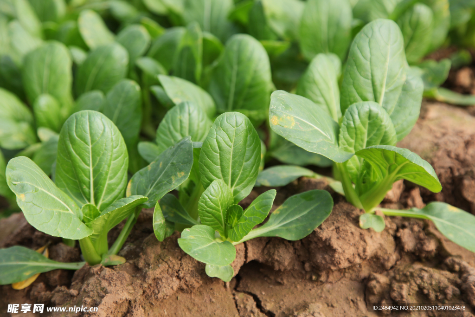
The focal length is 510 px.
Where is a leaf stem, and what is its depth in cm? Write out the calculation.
Location: (401, 213)
Endpoints: (371, 211), (429, 218)
Apparent size = sqrt((429 - 371)**2 + (218 - 211)**2) = 58 px
Actual size ~ 4.6 cm
Depth = focal length * actual size / apparent size = 510 * 4.6 / 58 = 40.4 cm
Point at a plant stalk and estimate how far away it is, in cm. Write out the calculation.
Location: (125, 231)
Endpoints: (111, 255), (141, 204)
Apparent size = sqrt((141 - 111)**2 + (255 - 204)**2) = 59 px
Actual size ~ 4.5 cm
Depth = focal length * actual size / apparent size = 510 * 4.5 / 59 = 38.9 cm
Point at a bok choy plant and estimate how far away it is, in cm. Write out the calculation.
Location: (224, 194)
Endpoints: (160, 124), (285, 238)
Apparent size = sqrt((285 - 160)**2 + (238 - 124)**2) = 169 px
Actual size ~ 12.2 cm
Depth = focal length * actual size / apparent size = 510 * 12.2 / 169 = 36.8 cm
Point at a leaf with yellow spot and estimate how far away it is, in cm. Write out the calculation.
Location: (163, 172)
Endpoints: (128, 194), (192, 146)
Apparent size = sqrt((192 - 128)**2 + (194 - 146)**2) = 80 px
Actual size ~ 5.7 cm
Depth = focal length * actual size / apparent size = 510 * 5.7 / 80 = 36.3 cm
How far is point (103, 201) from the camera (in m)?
0.39
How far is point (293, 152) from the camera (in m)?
0.48
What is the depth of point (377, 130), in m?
0.38
